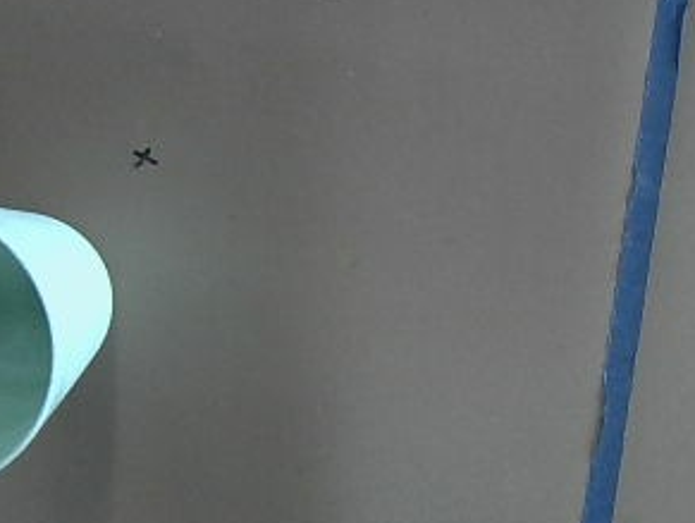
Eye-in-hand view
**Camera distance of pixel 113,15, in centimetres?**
Approx. 36.4 centimetres.

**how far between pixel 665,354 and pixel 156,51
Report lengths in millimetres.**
Approx. 195 millimetres.

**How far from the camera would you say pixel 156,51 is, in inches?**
Approx. 14.3 inches.

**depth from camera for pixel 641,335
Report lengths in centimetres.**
Approx. 36.2 centimetres.

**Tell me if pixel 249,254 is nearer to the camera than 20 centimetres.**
Nope.

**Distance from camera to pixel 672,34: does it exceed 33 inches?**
Nope.

